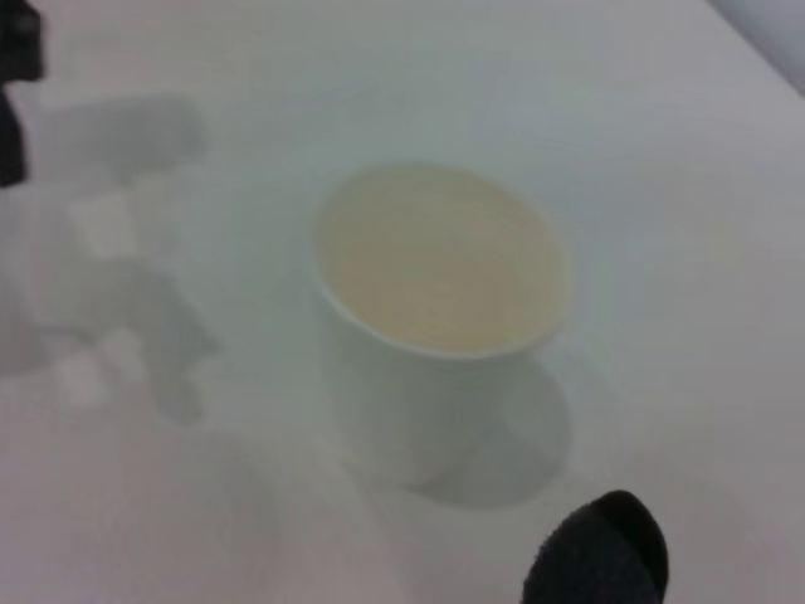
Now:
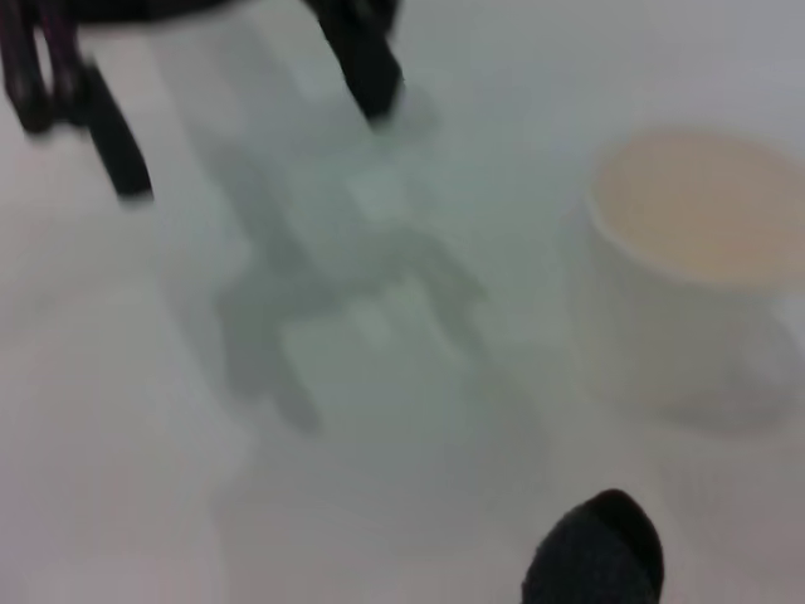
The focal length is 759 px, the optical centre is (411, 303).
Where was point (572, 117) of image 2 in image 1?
[355, 144]
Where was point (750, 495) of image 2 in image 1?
[508, 564]
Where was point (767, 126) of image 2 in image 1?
[552, 158]
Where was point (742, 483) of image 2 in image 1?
[501, 551]
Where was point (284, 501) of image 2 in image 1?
out of view
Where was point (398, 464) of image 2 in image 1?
[107, 561]
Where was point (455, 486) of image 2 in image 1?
[177, 583]
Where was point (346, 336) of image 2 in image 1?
[61, 401]
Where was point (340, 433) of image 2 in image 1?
[38, 526]
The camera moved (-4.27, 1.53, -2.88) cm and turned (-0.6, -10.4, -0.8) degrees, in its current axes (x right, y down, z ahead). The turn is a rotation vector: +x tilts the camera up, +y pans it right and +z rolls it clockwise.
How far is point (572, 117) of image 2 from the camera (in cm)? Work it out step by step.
Same point in image 1: (355, 144)
Lens distortion: small
Corrected for the turn = (355, 144) rotated by (0.6, 10.4, 0.8) degrees = (496, 135)
Disparity in x = 496 - 572 = -76 px
Pixels from centre = 496 - 411 = 85 px
Depth = (focal length * move right - pixels from centre * move ahead) / disparity = (759 * (-4.27) - 85 * (-2.88)) / (-76) = (-3240.93 - (-244.8)) / (-76) = -2996.13 / (-76) = 39.4 cm
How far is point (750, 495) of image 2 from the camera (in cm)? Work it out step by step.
Same point in image 1: (508, 564)
Lens distortion: small
Corrected for the turn = (508, 564) rotated by (0.6, 10.4, 0.8) degrees = (649, 568)
Disparity in x = 649 - 750 = -101 px
Pixels from centre = 649 - 411 = 238 px
Depth = (focal length * move right - pixels from centre * move ahead) / disparity = (759 * (-4.27) - 238 * (-2.88)) / (-101) = (-3240.93 - (-685.44)) / (-101) = -2555.49 / (-101) = 25.3 cm
